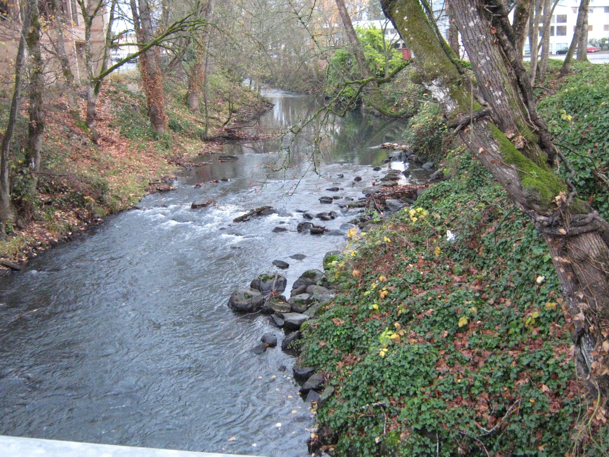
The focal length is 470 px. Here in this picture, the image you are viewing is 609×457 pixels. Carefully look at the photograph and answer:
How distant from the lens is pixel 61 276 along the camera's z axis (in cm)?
1198

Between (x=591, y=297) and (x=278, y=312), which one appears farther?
(x=278, y=312)

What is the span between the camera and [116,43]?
2242 cm

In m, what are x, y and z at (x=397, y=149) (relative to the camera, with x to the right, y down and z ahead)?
(5.09, -4.32, 25.88)

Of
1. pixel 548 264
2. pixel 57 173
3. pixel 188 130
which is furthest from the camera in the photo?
pixel 188 130

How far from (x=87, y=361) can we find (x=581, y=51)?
2768 centimetres

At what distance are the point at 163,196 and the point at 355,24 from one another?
40.1m

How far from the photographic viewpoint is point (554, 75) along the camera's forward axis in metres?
20.3

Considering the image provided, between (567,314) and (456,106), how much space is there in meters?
2.94

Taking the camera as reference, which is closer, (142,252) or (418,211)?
(418,211)

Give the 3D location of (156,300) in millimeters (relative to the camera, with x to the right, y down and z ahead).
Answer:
(-3396, 1642, 10852)

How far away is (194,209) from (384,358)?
39.0 ft

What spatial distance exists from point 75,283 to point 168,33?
34.4 ft

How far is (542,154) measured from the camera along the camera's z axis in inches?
196

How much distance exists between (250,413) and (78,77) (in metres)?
25.2

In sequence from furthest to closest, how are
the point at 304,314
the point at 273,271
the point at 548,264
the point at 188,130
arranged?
the point at 188,130
the point at 273,271
the point at 304,314
the point at 548,264

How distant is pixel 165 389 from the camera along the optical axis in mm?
7762

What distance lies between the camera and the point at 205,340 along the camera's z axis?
30.2 ft

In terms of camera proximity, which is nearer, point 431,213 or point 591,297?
point 591,297

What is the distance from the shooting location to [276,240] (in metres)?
14.2

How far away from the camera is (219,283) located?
11562 millimetres

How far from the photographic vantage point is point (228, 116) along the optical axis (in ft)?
113

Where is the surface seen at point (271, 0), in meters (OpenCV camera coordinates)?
(-2.80, -19.61, 40.62)
